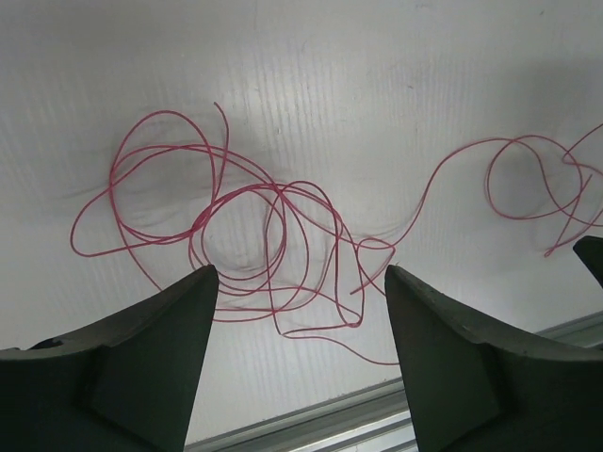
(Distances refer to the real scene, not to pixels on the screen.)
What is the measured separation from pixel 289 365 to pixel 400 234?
0.408 feet

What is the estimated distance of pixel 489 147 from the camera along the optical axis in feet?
0.84

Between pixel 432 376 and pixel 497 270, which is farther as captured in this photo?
pixel 497 270

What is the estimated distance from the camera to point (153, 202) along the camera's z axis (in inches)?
8.07

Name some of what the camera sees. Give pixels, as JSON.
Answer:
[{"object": "dark red cable", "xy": [273, 240]}]

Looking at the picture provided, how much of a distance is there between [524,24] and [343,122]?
135 millimetres

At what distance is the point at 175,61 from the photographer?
0.608 feet

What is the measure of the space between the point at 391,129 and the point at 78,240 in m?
0.19

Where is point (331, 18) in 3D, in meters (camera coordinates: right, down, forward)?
(0.015, -0.116, 0.199)

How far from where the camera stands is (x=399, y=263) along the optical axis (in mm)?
267

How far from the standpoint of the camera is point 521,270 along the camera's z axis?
30.6cm

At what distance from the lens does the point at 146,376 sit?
84 mm

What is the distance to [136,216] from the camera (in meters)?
0.20

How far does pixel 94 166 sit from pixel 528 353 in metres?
0.20

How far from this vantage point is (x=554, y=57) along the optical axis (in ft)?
0.81

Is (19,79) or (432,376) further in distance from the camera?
(19,79)

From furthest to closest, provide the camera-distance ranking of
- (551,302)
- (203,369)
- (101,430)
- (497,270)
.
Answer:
(551,302)
(497,270)
(203,369)
(101,430)

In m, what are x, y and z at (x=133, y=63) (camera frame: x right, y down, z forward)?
(-0.084, -0.083, 0.180)
